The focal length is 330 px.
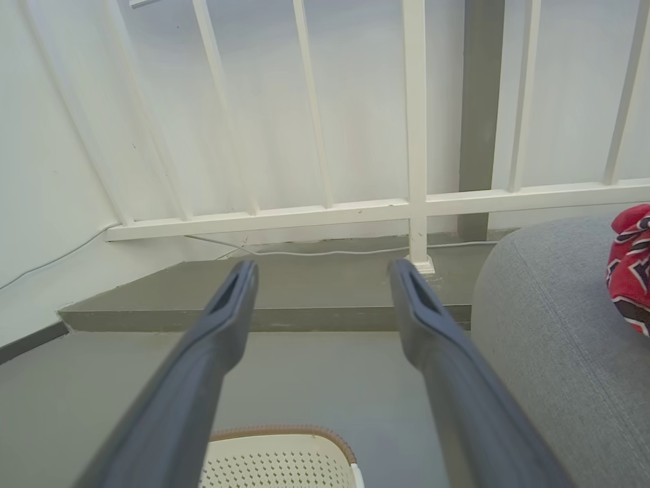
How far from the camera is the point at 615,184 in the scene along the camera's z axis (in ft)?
2.28

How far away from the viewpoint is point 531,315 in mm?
361

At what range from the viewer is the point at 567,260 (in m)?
0.38

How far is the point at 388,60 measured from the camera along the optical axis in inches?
33.60

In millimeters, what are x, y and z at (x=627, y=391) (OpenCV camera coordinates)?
(225, 110, 245)

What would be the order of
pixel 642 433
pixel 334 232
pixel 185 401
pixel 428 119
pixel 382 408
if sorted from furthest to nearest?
pixel 334 232 > pixel 428 119 > pixel 382 408 > pixel 642 433 > pixel 185 401

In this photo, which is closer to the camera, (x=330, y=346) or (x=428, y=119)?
(x=330, y=346)

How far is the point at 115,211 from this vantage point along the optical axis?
902 millimetres

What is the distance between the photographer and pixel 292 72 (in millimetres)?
896

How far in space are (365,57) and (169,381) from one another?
3.124 ft

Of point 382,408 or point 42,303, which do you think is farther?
point 42,303

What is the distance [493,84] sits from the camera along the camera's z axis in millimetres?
801

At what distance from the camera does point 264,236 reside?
1.14m

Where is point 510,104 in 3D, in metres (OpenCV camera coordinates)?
(0.465, -0.348, 0.833)

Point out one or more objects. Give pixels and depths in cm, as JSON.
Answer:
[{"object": "seat", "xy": [556, 353], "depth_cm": 30.9}]

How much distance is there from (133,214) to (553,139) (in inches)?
46.94

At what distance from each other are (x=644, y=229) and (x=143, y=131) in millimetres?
1037

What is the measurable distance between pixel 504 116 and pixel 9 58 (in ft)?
3.89
